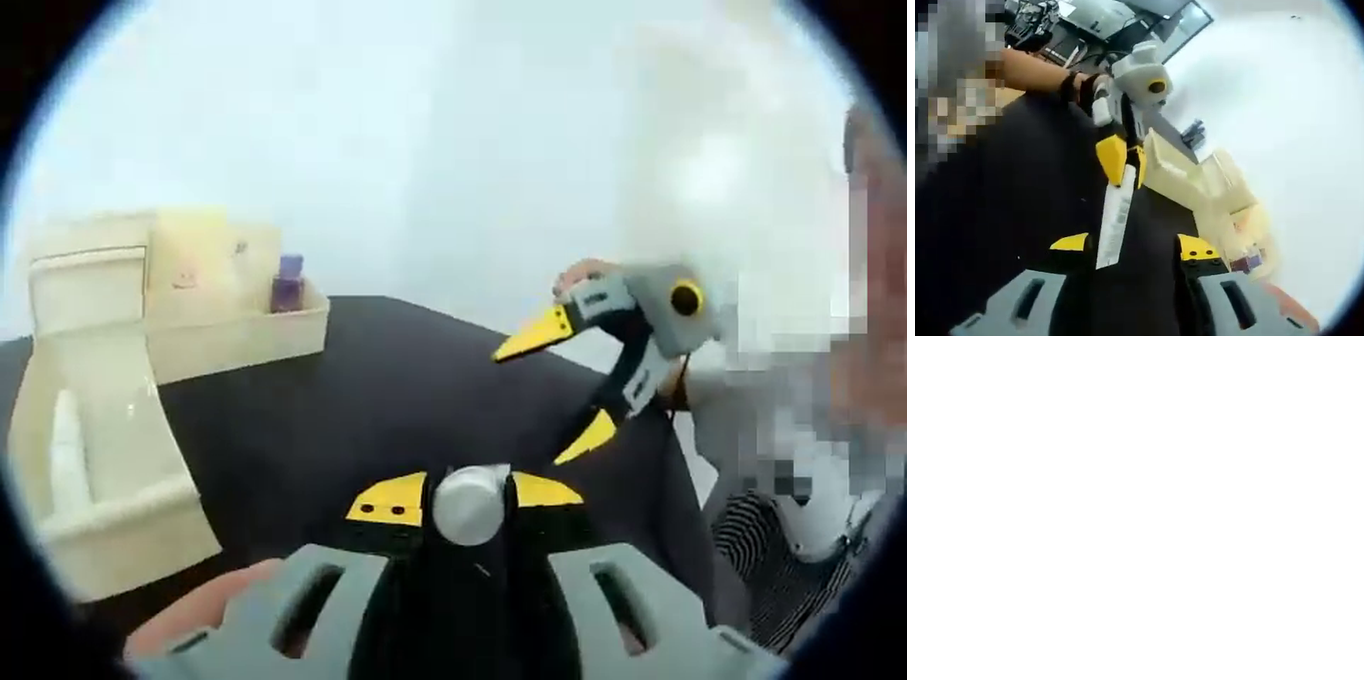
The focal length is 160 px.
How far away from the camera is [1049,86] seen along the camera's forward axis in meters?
0.240

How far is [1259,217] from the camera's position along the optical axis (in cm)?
34.3

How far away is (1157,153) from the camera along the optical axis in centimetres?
29.9

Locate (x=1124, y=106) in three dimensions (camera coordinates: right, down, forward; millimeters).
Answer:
(-20, -84, 212)

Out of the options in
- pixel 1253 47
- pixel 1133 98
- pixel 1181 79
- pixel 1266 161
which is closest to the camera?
pixel 1133 98

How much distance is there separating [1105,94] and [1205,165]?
35.8 centimetres

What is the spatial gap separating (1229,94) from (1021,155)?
1038 mm

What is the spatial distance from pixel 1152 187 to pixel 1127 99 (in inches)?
6.96

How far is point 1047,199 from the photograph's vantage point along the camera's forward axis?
15.5 cm

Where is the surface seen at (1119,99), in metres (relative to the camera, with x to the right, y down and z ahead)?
(-0.024, -0.084, 0.189)

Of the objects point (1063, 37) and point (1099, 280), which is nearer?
point (1099, 280)

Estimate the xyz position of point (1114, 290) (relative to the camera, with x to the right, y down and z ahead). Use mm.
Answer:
(-25, 133, 140)

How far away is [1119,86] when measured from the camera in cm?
18.9

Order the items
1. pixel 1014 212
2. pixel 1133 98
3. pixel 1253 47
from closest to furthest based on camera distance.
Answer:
pixel 1014 212, pixel 1133 98, pixel 1253 47

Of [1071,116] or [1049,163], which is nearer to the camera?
[1049,163]

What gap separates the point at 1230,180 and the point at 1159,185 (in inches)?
7.09

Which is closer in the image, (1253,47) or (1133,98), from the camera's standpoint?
(1133,98)

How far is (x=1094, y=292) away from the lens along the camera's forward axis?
0.124 metres

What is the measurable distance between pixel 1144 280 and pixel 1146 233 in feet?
0.242

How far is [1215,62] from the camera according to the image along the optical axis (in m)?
1.086

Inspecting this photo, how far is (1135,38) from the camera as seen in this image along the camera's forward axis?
888mm

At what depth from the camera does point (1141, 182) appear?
0.199 m

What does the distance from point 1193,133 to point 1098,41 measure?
25.31 inches
